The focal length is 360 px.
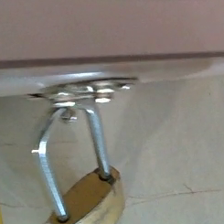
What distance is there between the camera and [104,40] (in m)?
0.071

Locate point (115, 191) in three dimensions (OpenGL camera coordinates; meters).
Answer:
(0.002, -0.030, -0.139)

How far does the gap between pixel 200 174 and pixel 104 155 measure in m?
0.082

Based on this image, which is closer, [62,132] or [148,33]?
[148,33]

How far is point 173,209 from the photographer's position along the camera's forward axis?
7.13 inches

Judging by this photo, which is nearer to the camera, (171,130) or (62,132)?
(62,132)

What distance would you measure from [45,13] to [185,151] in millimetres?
136

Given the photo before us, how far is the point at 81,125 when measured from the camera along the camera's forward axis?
160 mm

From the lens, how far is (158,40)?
77mm

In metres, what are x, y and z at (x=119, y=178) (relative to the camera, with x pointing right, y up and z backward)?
(0.003, -0.025, -0.139)

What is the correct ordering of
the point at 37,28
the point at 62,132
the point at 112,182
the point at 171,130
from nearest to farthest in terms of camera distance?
the point at 37,28, the point at 112,182, the point at 62,132, the point at 171,130

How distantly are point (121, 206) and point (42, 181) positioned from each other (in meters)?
0.034

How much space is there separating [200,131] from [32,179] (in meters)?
0.091

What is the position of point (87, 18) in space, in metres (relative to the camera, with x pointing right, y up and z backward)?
(-0.005, 0.018, -0.070)

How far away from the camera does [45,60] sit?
0.216ft

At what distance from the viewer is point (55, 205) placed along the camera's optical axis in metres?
0.122

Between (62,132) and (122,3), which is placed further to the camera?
(62,132)

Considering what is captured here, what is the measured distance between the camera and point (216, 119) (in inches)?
7.73

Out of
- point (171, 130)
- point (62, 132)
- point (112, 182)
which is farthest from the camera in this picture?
point (171, 130)

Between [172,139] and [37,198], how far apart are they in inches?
2.83

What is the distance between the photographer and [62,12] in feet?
0.221

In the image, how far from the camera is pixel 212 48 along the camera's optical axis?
8.5 centimetres

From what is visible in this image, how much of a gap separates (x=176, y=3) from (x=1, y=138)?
93mm
